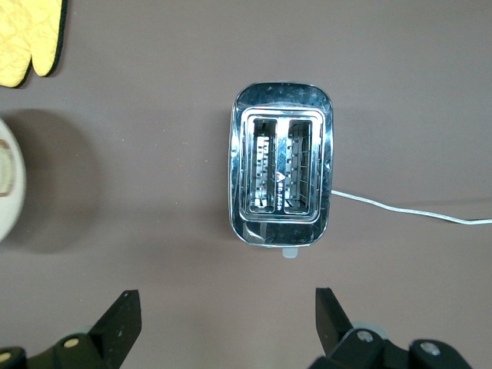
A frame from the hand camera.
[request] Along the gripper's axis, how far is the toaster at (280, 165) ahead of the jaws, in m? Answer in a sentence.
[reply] The axial distance from the jaws to the toaster at (280, 165) is 0.285 m.
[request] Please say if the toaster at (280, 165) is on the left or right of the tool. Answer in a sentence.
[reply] Measured against the claw, the toaster at (280, 165) lies right.
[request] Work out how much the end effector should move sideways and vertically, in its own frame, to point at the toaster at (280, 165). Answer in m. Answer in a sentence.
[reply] Aligning the claw with the toaster at (280, 165) in the gripper's frame takes 0.062 m right and 0.057 m up.
